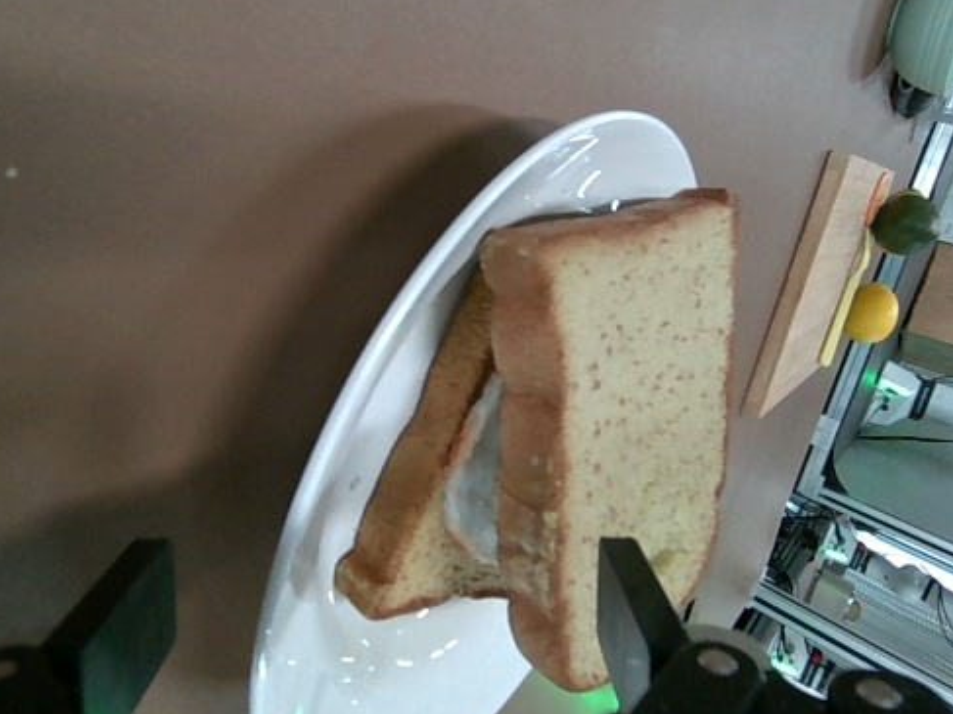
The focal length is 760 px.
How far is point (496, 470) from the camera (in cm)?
20.5
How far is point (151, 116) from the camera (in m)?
0.130
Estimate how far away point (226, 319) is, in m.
0.158
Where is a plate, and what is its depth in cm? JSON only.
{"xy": [435, 668], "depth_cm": 25.6}
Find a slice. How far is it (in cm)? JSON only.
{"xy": [613, 306], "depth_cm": 19.6}
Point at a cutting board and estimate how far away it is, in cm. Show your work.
Pixel: (826, 253)
Endpoints: (778, 401), (862, 159)
Span in pixels = √((862 - 778)² + (401 - 159)²) = 256 px
Real span ≈ 23.3 cm
Depth = focal length × real span / span in pixels = 760 × 23.3 / 256 = 69.2 cm
